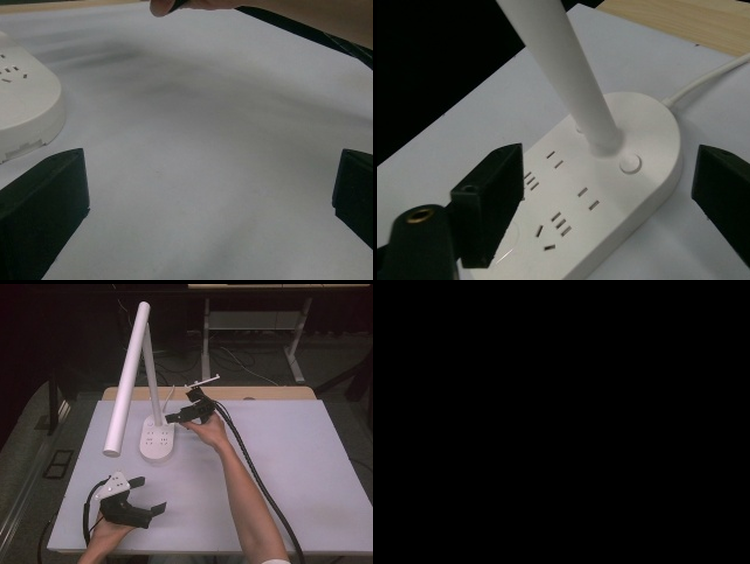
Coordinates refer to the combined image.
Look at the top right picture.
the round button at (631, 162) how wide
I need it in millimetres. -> 14 mm.
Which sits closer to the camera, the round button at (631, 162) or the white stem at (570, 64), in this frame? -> The white stem.
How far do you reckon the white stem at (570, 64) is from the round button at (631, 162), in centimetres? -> 8.0 cm.
